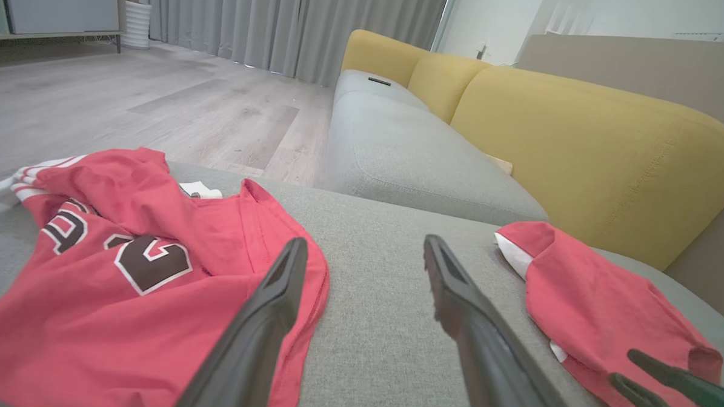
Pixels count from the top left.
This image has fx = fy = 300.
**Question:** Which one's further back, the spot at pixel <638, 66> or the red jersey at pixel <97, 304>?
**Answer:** the spot at pixel <638, 66>

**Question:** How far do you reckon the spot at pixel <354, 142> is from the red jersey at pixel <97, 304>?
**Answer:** 2.3 feet

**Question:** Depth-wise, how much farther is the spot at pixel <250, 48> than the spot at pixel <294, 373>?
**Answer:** 10.5 feet

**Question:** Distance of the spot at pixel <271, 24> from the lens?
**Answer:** 10.8 feet

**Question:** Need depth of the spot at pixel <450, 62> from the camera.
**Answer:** 6.3 feet

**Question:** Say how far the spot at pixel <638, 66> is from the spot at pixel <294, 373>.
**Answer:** 4.7 feet

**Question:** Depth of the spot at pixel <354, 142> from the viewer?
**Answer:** 2.7 feet

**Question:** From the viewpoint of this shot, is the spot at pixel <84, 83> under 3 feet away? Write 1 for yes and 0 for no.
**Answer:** 0

